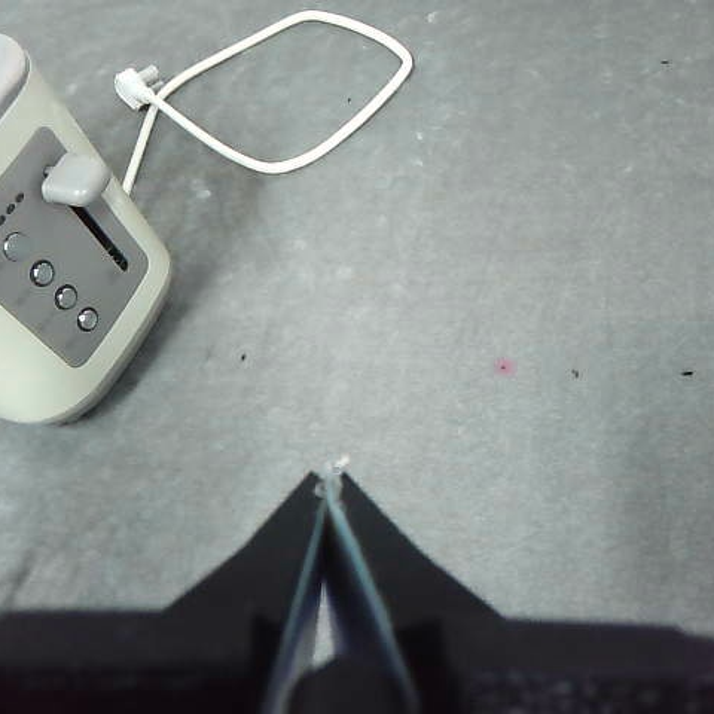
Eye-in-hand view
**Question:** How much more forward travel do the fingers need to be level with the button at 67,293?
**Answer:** 9.3 in.

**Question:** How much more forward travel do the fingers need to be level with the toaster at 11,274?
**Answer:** 8.2 in.

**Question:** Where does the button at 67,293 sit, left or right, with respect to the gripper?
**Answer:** Left.

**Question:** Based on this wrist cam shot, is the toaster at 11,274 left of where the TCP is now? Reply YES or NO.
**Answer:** YES.

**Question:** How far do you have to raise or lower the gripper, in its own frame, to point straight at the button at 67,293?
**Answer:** Down by 1.1 in.

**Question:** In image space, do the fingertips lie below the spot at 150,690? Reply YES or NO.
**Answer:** NO.

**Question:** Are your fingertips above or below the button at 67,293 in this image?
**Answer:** Below.

